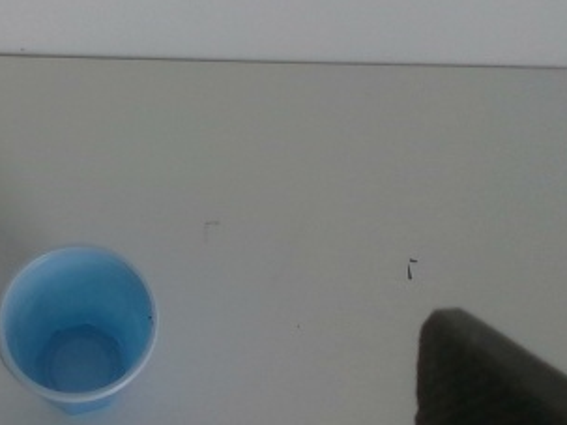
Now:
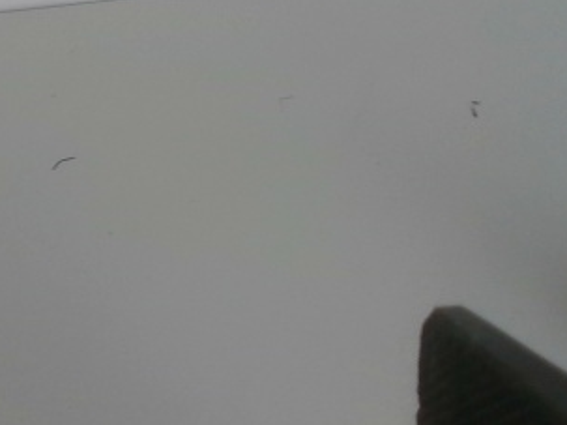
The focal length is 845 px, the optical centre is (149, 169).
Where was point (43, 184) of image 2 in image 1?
out of view
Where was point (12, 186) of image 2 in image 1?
out of view
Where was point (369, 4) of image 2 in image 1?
[318, 107]
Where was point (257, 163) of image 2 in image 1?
[168, 308]
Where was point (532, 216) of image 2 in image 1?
hidden
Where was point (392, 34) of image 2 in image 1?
[337, 152]
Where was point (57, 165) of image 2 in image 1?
out of view
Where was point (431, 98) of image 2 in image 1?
[367, 247]
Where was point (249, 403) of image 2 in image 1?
out of view
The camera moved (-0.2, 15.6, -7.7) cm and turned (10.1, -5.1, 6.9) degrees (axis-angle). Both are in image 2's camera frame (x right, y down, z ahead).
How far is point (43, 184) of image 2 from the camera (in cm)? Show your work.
In image 1: out of view, so can't triangulate
Depth by eye: about 52.7 cm
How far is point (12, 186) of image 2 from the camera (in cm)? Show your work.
In image 1: out of view, so can't triangulate
Depth by eye: about 53.0 cm
